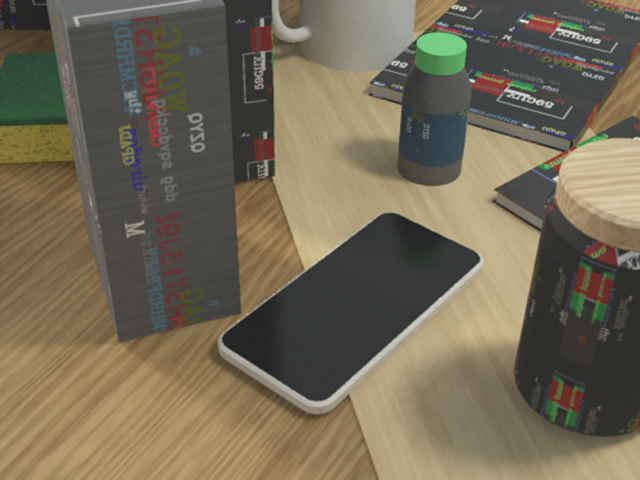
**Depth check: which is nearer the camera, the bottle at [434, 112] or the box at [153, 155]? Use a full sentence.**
Of the bottle at [434, 112] and the box at [153, 155], the camera is closer to the box.

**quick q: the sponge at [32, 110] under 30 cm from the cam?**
nope

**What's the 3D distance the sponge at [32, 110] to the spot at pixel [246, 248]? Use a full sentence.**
As the crow flies, the sponge at [32, 110] to the spot at pixel [246, 248] is 18 cm.

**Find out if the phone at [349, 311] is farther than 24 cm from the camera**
yep

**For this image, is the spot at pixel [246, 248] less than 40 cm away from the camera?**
nope

